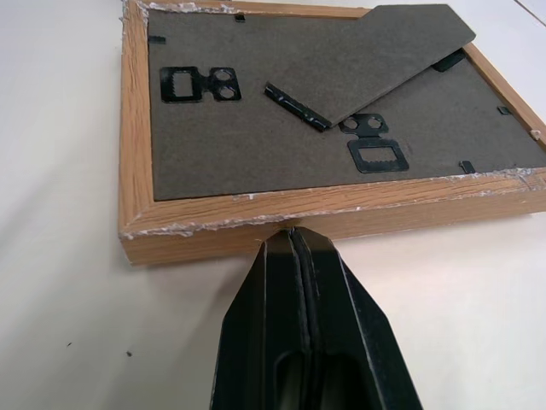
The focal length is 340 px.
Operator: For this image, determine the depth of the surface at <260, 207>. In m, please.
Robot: 0.094 metres
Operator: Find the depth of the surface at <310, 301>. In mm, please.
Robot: 65 millimetres
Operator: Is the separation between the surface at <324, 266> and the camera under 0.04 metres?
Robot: no
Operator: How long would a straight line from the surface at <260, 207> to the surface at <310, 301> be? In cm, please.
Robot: 3.6 centimetres
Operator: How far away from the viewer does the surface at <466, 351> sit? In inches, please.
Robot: 4.5 inches
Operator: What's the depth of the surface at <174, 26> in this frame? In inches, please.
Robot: 5.5 inches
